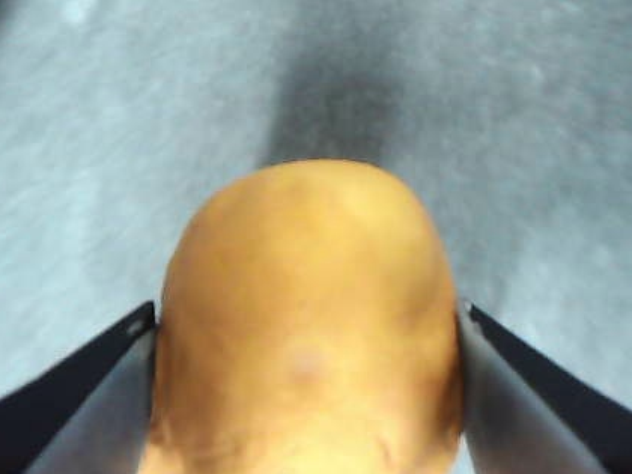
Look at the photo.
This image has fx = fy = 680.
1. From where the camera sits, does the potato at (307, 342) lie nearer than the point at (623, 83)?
Yes.
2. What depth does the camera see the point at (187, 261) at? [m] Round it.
About 0.11 m.
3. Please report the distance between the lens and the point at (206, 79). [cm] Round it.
About 16 cm.
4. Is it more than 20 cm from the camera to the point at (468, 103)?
No.
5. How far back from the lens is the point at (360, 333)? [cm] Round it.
About 10 cm.
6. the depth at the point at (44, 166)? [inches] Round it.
About 7 in.
